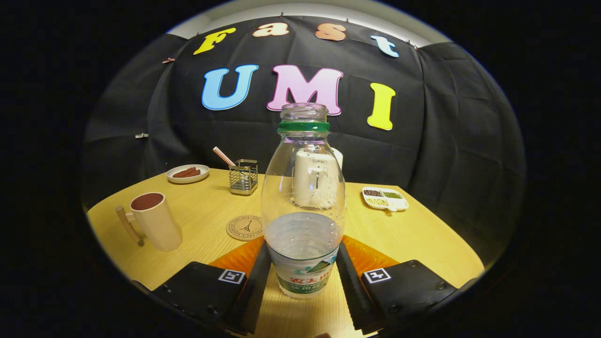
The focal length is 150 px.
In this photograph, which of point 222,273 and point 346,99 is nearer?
point 222,273

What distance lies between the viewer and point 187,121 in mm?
658

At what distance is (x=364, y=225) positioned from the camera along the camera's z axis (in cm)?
34.4

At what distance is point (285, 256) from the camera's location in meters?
0.098

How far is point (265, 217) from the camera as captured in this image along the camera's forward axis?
0.339 ft

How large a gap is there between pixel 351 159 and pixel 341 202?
660mm

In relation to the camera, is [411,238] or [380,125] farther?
[380,125]

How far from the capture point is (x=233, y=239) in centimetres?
24.7

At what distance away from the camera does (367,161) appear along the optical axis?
72.8cm

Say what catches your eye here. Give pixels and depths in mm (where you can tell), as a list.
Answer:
- coaster (245,228): 282 mm
- wire holder (243,177)
- counter (422,239): 267 mm
- cup (152,220)
- white jug (315,180): 92 mm
- bottle (304,202): 92 mm

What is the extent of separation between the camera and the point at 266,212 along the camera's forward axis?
10.1 cm

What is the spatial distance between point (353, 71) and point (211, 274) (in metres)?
0.914

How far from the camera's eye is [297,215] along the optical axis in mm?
93

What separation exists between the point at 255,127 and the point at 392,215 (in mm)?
686

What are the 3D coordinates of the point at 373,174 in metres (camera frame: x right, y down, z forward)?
(0.362, -0.001, 0.751)

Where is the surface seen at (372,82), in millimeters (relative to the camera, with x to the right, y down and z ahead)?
(352, -554, 605)

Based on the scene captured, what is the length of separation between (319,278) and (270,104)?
0.734 meters

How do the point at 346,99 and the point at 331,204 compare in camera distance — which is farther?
the point at 346,99
